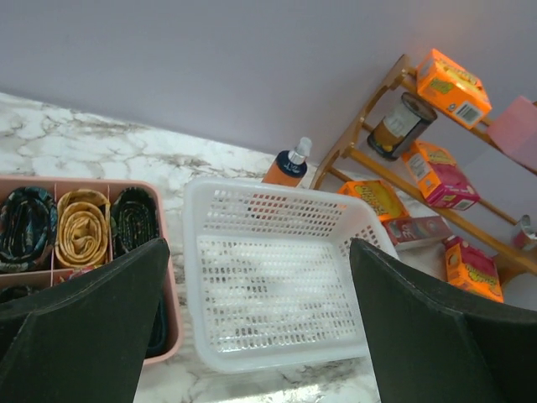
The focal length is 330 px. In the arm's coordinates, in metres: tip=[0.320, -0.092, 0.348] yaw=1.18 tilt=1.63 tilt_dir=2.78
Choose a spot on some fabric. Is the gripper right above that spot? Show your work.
Fabric: pixel (28, 211)
Where the gripper would land: below the image
Gap right in the image ≈ -0.186 m
Gap up in the image ≈ 0.167 m
Image right, in the arm's axes = (cos(yaw), sin(yaw)) = (cos(1.18), sin(1.18)) = (0.381, 0.925)
Image up, in the arm's axes = (-sin(yaw), cos(yaw)) = (-0.925, 0.381)
Move = gap right * image right + gap up * image up = -0.186 * (0.381, 0.925) + 0.167 * (-0.925, 0.381) = (-0.225, -0.108) m
New position = tip + move = (0.320, -0.092) + (-0.225, -0.108) = (0.095, -0.200) m
Distance to move = sqrt((-0.225)^2 + (-0.108)^2) = 0.250 m
Lined up (within 0.02 m)? 0.250 >= 0.02, so no
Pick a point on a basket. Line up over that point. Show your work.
Basket: pixel (273, 302)
Where the gripper would land: below the image
Gap right in the image ≈ 0.156 m
Gap up in the image ≈ 0.156 m
Image right, in the arm's axes = (cos(yaw), sin(yaw)) = (cos(1.18), sin(1.18)) = (0.381, 0.925)
Image up, in the arm's axes = (-sin(yaw), cos(yaw)) = (-0.925, 0.381)
Move = gap right * image right + gap up * image up = 0.156 * (0.381, 0.925) + 0.156 * (-0.925, 0.381) = (-0.085, 0.204) m
New position = tip + move = (0.320, -0.092) + (-0.085, 0.204) = (0.235, 0.112) m
Distance to move = sqrt((-0.085)^2 + 0.204^2) = 0.221 m
Lined up before the move (within 0.02 m)? 0.221 >= 0.02, so no
